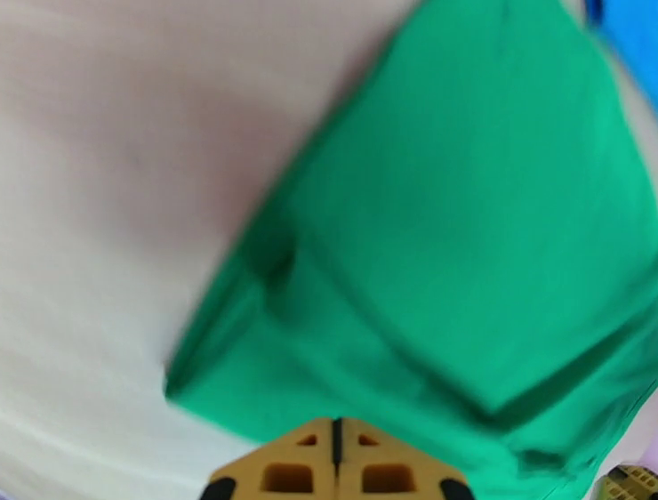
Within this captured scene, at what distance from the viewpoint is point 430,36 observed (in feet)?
0.452

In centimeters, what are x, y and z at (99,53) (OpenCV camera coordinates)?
(-8.7, -7.4, 10.4)

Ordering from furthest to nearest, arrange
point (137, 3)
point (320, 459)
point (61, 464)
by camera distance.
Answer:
1. point (61, 464)
2. point (137, 3)
3. point (320, 459)

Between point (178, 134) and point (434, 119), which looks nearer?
point (178, 134)

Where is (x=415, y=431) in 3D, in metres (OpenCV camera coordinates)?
(0.046, 0.096, 0.176)

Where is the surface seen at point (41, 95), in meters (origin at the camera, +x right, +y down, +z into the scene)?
(-0.112, -0.060, 0.099)

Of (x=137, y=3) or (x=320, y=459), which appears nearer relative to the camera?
(x=320, y=459)

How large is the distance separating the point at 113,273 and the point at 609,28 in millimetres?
304

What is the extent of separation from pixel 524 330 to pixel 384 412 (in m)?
0.091

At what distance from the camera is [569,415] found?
22.8 cm

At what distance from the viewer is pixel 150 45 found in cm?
11.0

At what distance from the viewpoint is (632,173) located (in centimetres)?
19.8

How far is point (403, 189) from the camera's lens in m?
0.148

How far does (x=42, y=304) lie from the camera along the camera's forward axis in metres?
0.115

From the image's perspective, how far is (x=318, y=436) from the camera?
7.9 centimetres

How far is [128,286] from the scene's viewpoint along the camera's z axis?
12.6 centimetres

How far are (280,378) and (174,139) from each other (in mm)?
103

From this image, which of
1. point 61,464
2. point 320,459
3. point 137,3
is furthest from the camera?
point 61,464

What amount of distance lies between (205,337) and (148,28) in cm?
12.2

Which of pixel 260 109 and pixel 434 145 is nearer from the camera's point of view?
pixel 260 109

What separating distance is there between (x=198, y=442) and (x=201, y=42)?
0.551ft

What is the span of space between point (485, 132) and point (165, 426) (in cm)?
19.7

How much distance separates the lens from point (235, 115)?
12.5 cm
